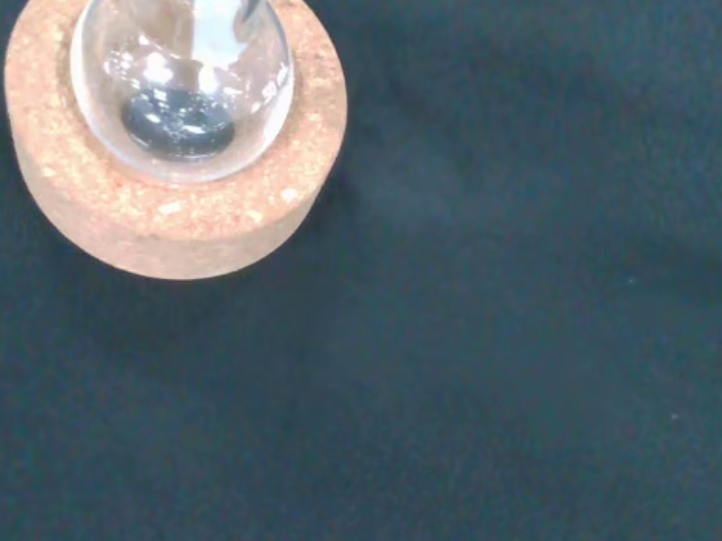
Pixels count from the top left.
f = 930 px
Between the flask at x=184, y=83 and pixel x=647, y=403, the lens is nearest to the flask at x=184, y=83.
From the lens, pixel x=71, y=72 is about 8.2 inches away.
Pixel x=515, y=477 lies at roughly 9.3 inches from the camera.
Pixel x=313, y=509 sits 8.7 inches from the camera.
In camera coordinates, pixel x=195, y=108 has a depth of 8.1 inches.
